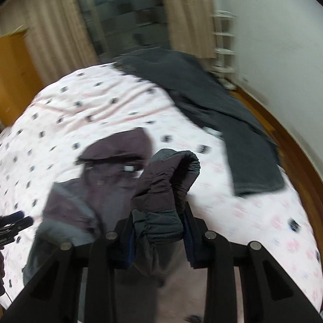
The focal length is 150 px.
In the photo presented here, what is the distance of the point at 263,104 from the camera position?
3.907ft

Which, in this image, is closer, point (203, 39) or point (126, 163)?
point (126, 163)

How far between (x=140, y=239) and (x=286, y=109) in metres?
1.390

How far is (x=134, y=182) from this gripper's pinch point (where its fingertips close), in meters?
0.231

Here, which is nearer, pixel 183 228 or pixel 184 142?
pixel 183 228

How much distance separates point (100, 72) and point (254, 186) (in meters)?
0.804

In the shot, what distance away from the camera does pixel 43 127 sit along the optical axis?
595 mm

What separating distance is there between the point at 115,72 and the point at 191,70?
14.78 inches

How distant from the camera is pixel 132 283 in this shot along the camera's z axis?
21.8cm

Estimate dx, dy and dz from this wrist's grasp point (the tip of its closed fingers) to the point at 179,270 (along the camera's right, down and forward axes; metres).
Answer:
(0.033, 0.158, 0.099)

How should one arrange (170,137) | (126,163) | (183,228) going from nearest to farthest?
(183,228) < (126,163) < (170,137)

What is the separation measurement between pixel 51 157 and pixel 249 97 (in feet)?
5.926

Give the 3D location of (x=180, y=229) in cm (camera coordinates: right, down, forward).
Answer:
(1.2, 4.2, 8.8)

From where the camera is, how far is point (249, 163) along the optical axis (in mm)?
325

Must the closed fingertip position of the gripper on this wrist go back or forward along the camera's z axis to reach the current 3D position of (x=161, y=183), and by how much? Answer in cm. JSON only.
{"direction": "back", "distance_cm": 2.6}

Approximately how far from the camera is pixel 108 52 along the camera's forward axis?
1.457m

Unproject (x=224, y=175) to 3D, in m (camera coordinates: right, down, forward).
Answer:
(0.149, 0.032, 0.339)

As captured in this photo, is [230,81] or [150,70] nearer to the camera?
[150,70]

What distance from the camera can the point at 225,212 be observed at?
281 millimetres

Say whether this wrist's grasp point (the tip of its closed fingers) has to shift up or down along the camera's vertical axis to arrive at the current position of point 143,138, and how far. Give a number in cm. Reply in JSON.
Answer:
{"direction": "up", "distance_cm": 10.4}

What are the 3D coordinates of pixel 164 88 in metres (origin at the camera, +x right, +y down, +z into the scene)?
(0.011, -0.286, 0.545)

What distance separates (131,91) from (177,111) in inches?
9.06

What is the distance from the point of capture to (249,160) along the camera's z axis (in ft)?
1.078

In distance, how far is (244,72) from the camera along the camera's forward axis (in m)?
1.297

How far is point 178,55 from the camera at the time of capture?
586 millimetres

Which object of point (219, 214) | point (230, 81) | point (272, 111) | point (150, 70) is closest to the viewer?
point (219, 214)

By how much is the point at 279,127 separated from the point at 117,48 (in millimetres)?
1960
